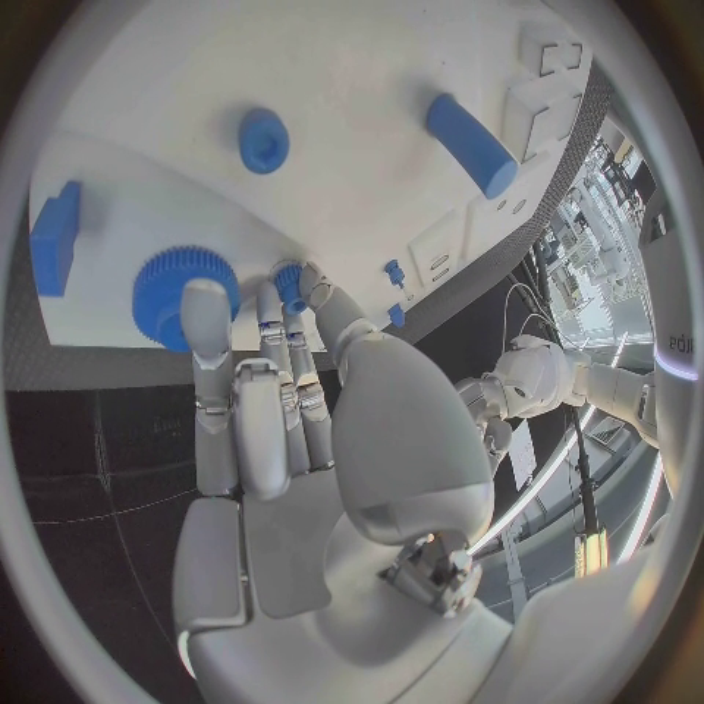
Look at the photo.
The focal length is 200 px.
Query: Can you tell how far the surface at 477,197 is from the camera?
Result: About 13.3 cm.
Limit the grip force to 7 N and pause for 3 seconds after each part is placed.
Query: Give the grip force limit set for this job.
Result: The grip force limit is 7 N.
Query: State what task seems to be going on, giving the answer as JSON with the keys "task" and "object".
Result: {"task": "handling a part on a white board, possibly for assembly", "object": "small blue gear"}
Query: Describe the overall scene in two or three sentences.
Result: A grey robotic hand reaches toward a white board or tabletop holding several blue parts, including gears and cylindrical pieces. Another robot arm or hand is visible to the right, with a dark tiled floor and bright strip lights in the background. The view is strongly curved, as if through a fisheye lens.
